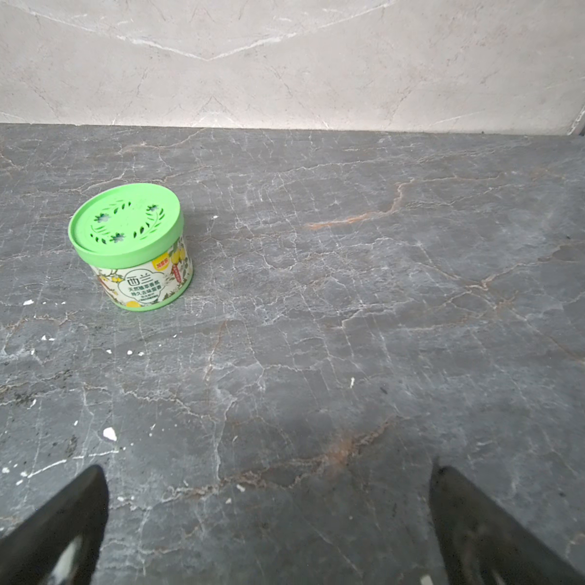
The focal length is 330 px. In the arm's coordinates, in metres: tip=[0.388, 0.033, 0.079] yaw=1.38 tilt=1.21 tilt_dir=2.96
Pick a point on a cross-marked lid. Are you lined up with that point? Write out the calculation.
Cross-marked lid: pixel (125, 226)
Where the gripper would land if lowered straight down: (279, 530)
Gap right in the image ≈ -0.096 m
Gap up in the image ≈ 0.138 m
Image right, in the arm's axes = (cos(yaw), sin(yaw)) = (cos(1.38), sin(1.38)) = (0.190, 0.982)
Image up, in the arm's axes = (-sin(yaw), cos(yaw)) = (-0.982, 0.190)
Move = gap right × image right + gap up × image up = -0.096 × (0.190, 0.982) + 0.138 × (-0.982, 0.190) = (-0.154, -0.068) m
New position = tip + move = (0.388, 0.033) + (-0.154, -0.068) = (0.234, -0.035) m
Distance to move = √((-0.154)² + (-0.068)²) = 0.168 m
Lined up (within 0.02 m)? 0.168 ≥ 0.02, so no
